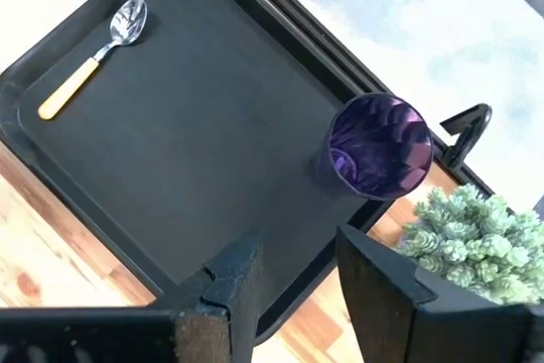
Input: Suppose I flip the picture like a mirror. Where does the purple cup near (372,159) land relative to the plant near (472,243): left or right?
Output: right
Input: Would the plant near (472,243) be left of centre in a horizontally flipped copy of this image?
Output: yes
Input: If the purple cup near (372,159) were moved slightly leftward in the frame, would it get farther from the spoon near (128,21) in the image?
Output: no
